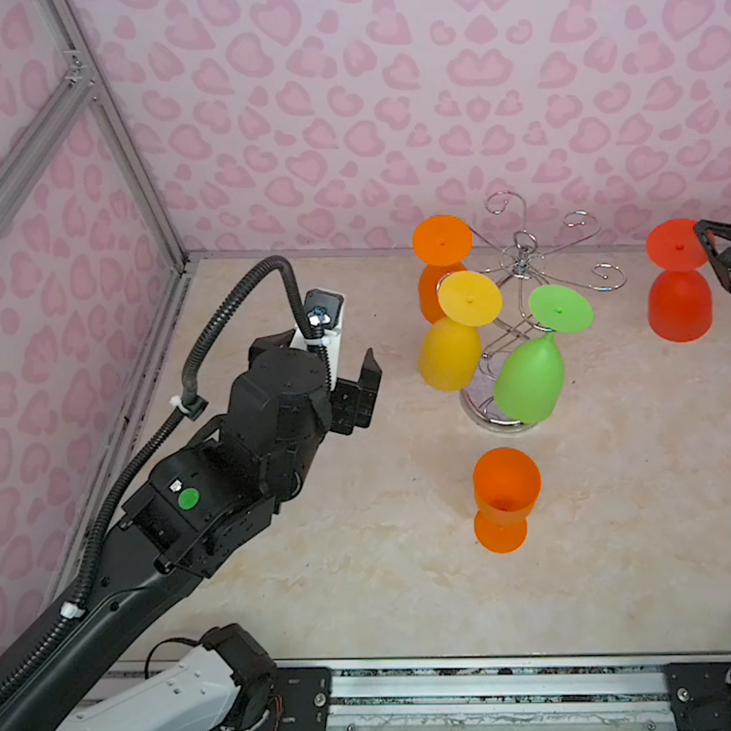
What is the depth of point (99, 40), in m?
0.93
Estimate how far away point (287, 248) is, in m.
1.26
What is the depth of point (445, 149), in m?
1.09
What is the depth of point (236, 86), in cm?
99.2
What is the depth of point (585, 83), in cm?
100.1
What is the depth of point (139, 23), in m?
0.92
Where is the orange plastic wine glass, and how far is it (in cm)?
(505, 476), 77.6 cm
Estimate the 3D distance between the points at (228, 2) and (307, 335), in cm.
62.0
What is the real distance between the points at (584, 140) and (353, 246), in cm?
48.7
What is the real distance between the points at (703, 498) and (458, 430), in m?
0.37
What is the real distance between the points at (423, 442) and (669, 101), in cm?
68.0
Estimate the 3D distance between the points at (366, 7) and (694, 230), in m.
0.56
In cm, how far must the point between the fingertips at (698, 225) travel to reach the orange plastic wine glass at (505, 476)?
38.1
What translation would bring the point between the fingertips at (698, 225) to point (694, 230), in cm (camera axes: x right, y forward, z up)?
-0.4, 0.0, -0.6
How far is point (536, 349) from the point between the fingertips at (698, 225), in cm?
23.8
